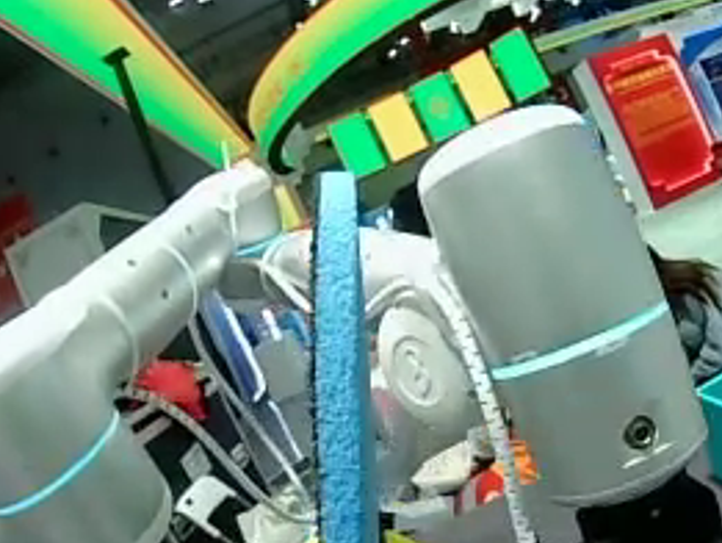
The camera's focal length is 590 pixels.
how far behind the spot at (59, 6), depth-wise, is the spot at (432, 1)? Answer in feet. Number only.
6.1
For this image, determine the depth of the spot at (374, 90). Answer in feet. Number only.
27.2
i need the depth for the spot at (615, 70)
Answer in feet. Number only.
25.3
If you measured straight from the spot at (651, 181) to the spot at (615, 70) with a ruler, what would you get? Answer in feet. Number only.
5.6
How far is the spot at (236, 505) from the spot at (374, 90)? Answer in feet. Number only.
23.2
